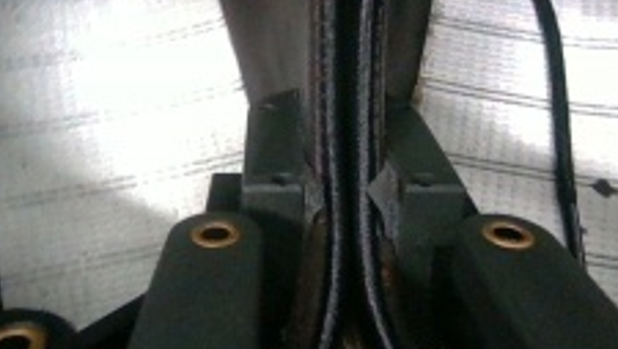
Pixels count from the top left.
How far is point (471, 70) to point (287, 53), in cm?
8.9 cm
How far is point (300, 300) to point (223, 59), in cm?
11.3 cm
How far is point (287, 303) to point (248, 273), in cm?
1.8 cm
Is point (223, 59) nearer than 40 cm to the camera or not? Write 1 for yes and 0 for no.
1
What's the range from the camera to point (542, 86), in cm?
18.3 cm
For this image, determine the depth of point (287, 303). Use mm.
85 mm
